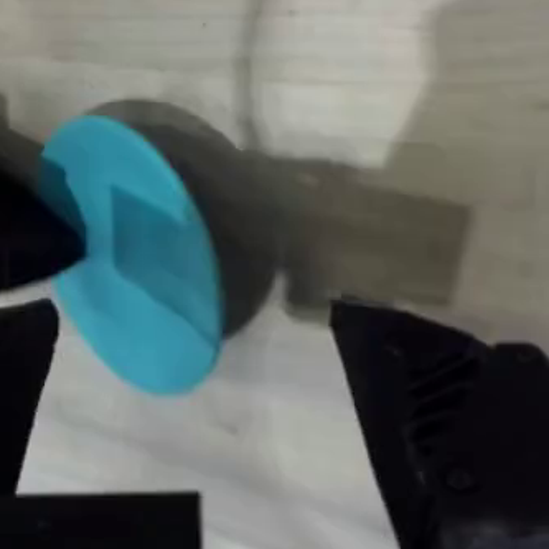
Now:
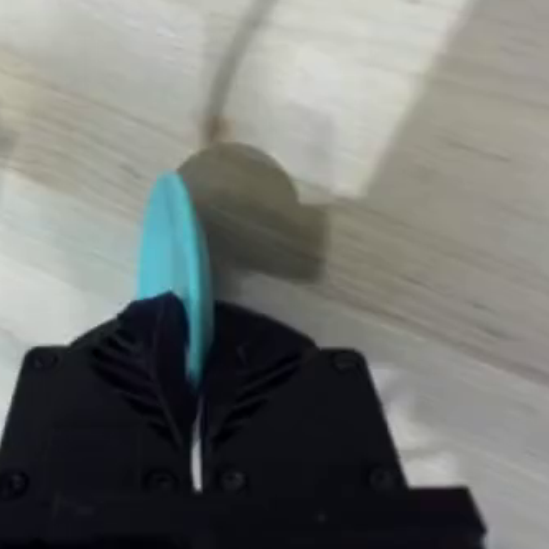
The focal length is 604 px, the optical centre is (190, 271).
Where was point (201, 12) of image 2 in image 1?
[114, 68]
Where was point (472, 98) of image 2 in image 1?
[382, 94]
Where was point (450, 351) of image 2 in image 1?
hidden
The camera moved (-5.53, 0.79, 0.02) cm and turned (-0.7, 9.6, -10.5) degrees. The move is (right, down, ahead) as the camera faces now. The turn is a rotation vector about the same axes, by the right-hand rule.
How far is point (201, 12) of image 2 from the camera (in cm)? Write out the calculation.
Same point in image 1: (114, 68)
Lens distortion: small
Corrected for the turn = (114, 68) rotated by (0.7, -9.6, 10.5) degrees = (49, 33)
Shift in x = 49 - 201 = -152 px
Pixels from centre = 49 - 190 = -141 px
Depth = (focal length * move right - pixels from centre * move ahead) / shift = (604 * (-5.53) - (-141) * 0.02) / (-152) = (-3340.12 - (-2.82)) / (-152) = -3337.3 / (-152) = 22.0 cm
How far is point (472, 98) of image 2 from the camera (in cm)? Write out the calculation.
Same point in image 1: (382, 94)
Lens distortion: small
Corrected for the turn = (382, 94) rotated by (0.7, -9.6, 10.5) degrees = (304, 121)
Shift in x = 304 - 472 = -168 px
Pixels from centre = 304 - 190 = 114 px
Depth = (focal length * move right - pixels from centre * move ahead) / shift = (604 * (-5.53) - 114 * 0.02) / (-168) = (-3340.12 - 2.28) / (-168) = -3342.4 / (-168) = 19.9 cm
